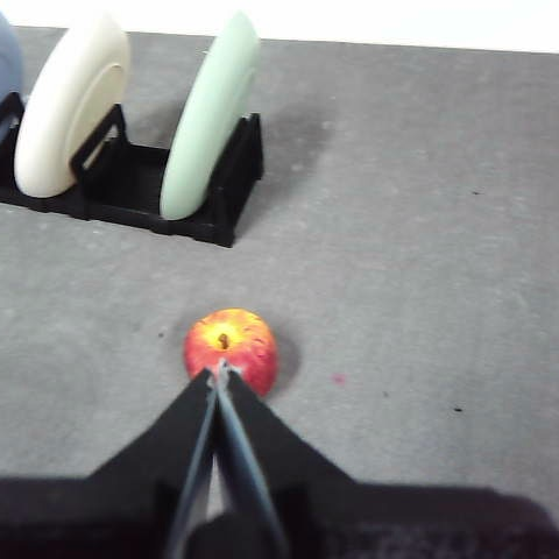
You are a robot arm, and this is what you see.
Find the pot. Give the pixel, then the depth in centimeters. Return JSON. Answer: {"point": null, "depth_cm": null}
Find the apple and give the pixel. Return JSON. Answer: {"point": [233, 346]}
